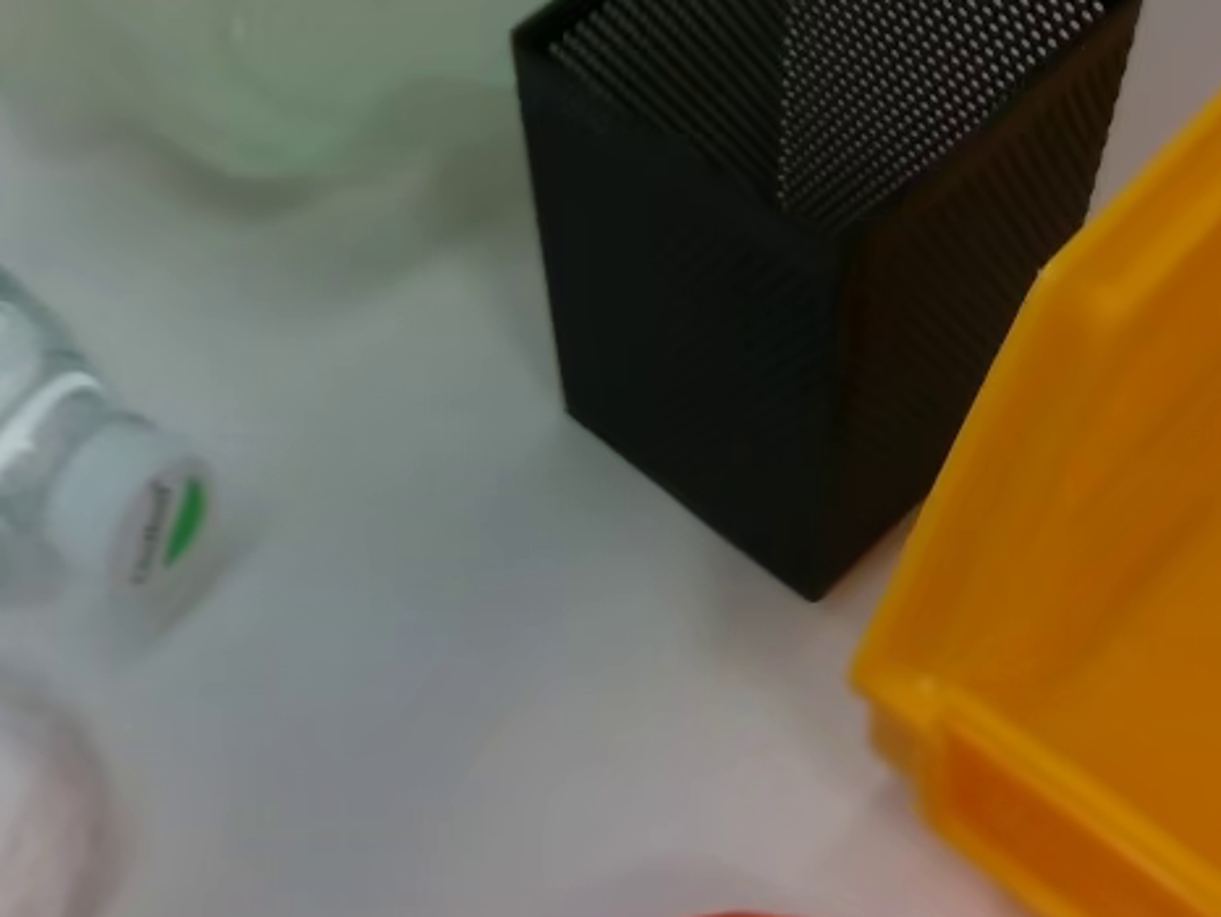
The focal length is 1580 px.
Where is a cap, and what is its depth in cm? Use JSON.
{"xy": [129, 493], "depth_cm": 30.4}
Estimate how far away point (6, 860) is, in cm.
27.7
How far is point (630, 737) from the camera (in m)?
0.303
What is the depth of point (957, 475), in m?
0.217
